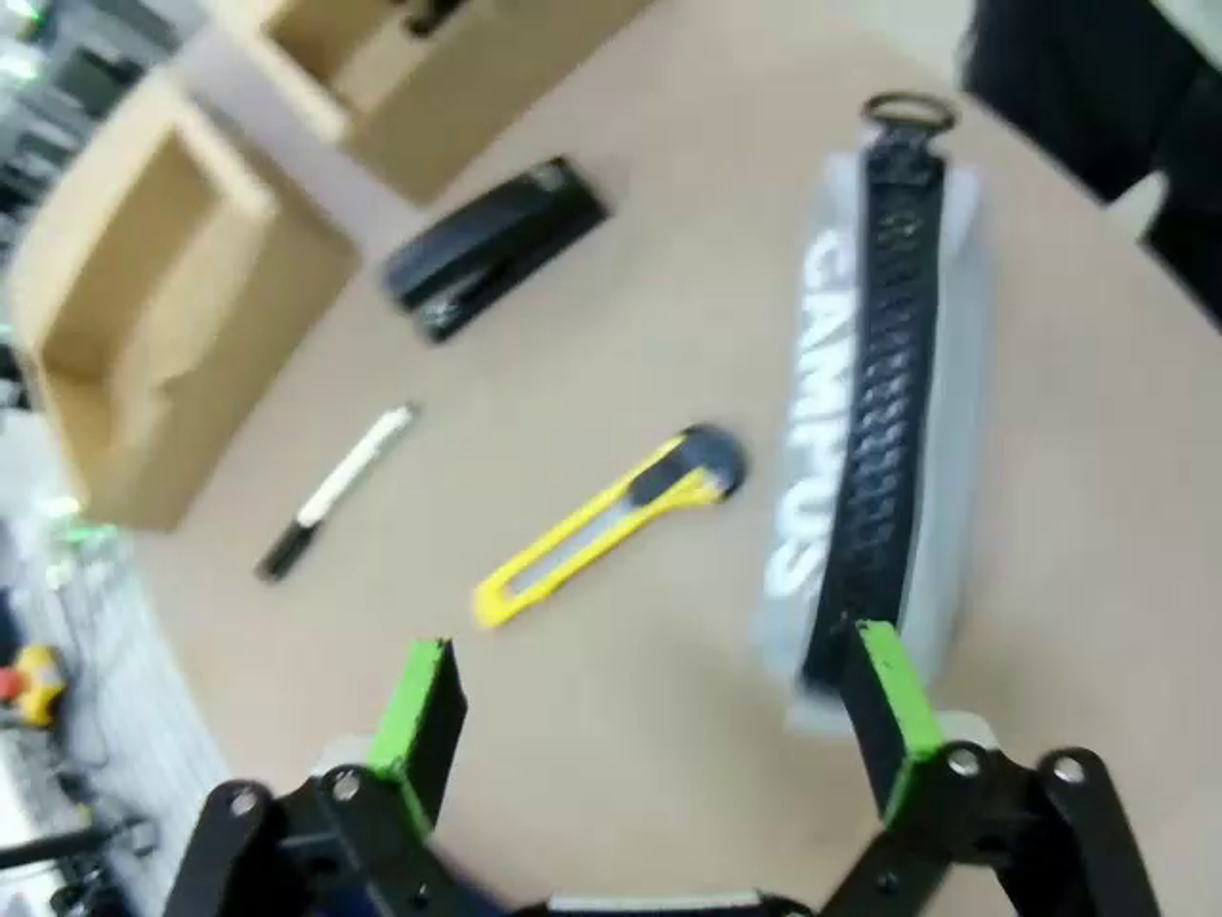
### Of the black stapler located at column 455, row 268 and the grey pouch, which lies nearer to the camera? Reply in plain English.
The grey pouch, it seems.

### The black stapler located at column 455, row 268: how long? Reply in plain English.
It comes to about 10.9 cm.

